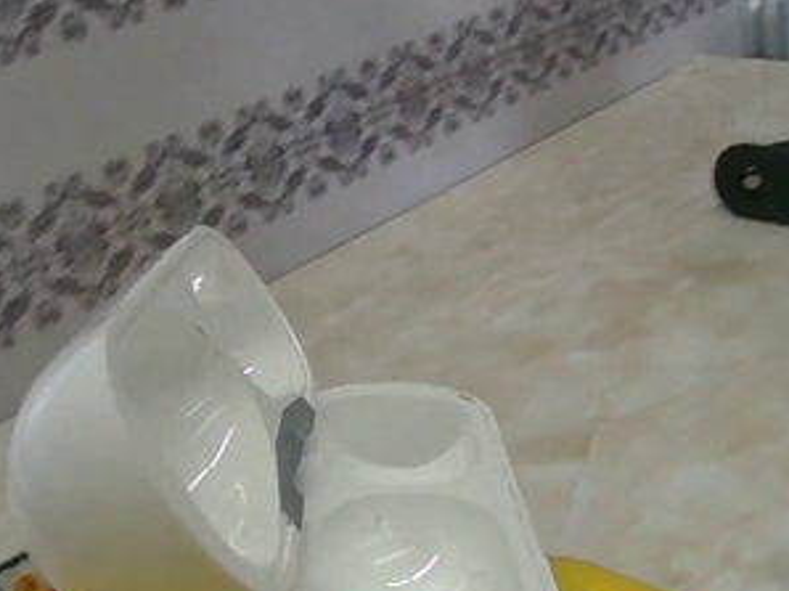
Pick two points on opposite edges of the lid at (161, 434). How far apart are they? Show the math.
Physical size ≈ 2.1 cm
Edge pixels: (75, 342), (292, 574)
Size in the image = √((292 - 75)² + (574 - 342)²) = 318 px
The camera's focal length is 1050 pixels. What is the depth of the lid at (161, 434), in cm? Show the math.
Depth = focal length × physical size / size in the image = 1050 × 2.1 / 318 = 6.9 cm
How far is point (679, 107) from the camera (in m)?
0.776
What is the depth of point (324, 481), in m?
0.087
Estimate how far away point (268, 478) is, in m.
0.078
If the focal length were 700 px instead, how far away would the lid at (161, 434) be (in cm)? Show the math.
Depth = focal length × physical size / size in the image = 700 × 2.1 / 318 = 4.6 cm
